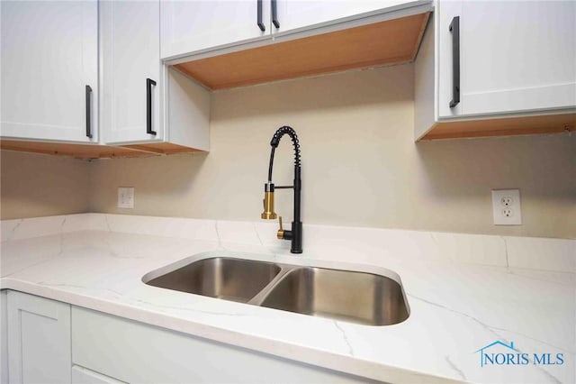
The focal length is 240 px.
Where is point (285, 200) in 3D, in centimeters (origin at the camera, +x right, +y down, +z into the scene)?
(-1, 4, 109)

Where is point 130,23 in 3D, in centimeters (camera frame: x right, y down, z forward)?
(-65, -69, 99)

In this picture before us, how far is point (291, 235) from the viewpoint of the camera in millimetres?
967

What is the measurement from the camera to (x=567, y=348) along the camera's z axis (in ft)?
1.31

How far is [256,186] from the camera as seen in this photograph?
1.13 meters

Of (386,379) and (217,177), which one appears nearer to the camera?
(386,379)

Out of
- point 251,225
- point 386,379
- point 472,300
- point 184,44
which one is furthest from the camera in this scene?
point 251,225

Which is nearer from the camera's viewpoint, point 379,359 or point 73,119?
point 379,359

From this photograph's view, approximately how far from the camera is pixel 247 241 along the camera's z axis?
1.11 meters

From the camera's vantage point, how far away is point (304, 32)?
76 cm

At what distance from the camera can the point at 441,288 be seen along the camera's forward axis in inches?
25.5

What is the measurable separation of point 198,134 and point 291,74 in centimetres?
51

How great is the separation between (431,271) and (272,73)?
99cm

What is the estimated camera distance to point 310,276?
910 mm

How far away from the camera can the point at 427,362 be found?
1.22ft

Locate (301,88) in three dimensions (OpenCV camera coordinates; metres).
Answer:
(0.06, -0.46, 1.07)

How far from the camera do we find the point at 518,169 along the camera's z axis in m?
0.83

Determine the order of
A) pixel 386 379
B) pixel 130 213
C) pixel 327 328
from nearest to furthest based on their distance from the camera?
pixel 386 379, pixel 327 328, pixel 130 213

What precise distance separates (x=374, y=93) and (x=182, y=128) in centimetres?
83

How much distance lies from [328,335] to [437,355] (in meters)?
0.17

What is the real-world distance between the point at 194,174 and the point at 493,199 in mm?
1282

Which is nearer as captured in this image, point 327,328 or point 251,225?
point 327,328

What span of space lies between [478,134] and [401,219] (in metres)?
0.40
